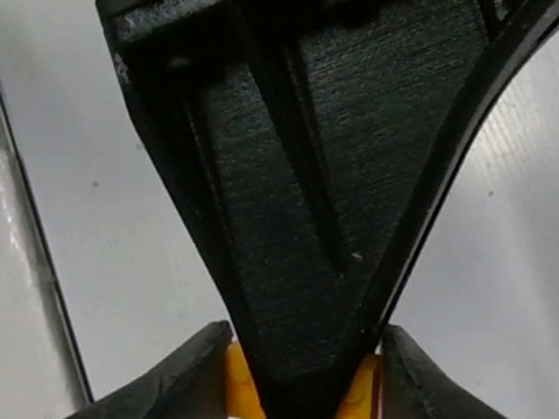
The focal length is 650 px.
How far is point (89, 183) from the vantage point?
0.437 m

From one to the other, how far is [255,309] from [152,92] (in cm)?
4.4

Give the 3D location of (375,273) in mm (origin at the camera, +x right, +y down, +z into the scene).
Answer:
(18, 12, 118)

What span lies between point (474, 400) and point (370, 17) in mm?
66

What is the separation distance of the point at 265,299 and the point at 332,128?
0.035 meters

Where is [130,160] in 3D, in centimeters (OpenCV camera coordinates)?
(-9.6, -3.1, 43.1)

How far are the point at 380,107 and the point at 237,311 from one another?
47 mm

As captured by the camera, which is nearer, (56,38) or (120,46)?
(120,46)

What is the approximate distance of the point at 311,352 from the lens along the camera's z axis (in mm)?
123

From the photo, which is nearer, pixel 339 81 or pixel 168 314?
pixel 339 81

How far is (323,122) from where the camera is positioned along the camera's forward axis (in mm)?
118

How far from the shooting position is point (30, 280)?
436mm

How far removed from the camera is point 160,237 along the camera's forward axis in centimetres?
42.0

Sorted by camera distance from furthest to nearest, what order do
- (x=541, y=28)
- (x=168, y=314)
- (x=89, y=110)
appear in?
(x=89, y=110) → (x=168, y=314) → (x=541, y=28)

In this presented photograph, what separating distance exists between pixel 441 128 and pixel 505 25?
1.9 centimetres

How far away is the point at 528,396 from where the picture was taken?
35.1 cm

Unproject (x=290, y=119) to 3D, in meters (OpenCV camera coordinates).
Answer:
(0.002, -0.016, 0.116)

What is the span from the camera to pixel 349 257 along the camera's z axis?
0.119 metres

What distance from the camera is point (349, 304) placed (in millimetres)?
120

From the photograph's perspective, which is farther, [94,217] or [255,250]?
[94,217]

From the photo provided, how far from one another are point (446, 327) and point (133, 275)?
0.657 ft

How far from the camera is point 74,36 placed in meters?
0.450

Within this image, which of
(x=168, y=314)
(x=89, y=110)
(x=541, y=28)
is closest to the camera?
(x=541, y=28)
